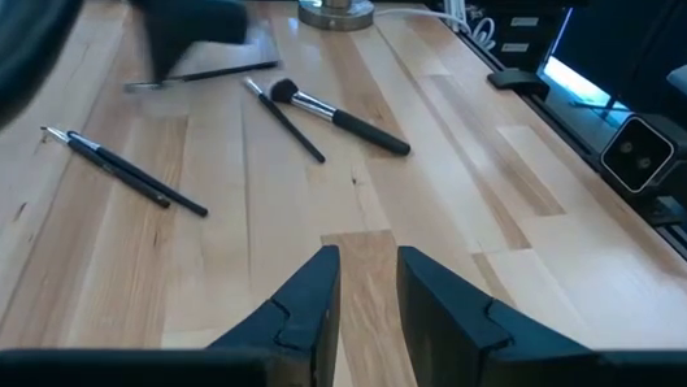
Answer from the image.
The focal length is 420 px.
**Question:** Along the viewing direction, how far away is pixel x=464, y=149? A rough figure will do. Don't use digits.
**Answer:** Thirty-five centimetres.

**Question:** Along the viewing direction, how far away is pixel x=285, y=259? A rough figure will do. Don't use digits.
**Answer:** Twenty-five centimetres.

**Question:** Along the viewing direction, how far away is pixel x=213, y=248? A rough figure will do. Don't use digits.
**Answer:** Twenty-five centimetres.

**Question:** Along the viewing direction, how far away is pixel x=631, y=8? A rough figure will do. Don't use digits.
**Answer:** One hundred ninety-nine centimetres.

**Question:** Along the viewing direction, how far away is pixel x=98, y=62? A rough figure will do. Don't use digits.
**Answer:** Forty centimetres.

**Question:** Along the viewing direction, how far away is pixel x=557, y=295? A rough figure will do. Don't use digits.
**Answer:** Twenty-four centimetres.

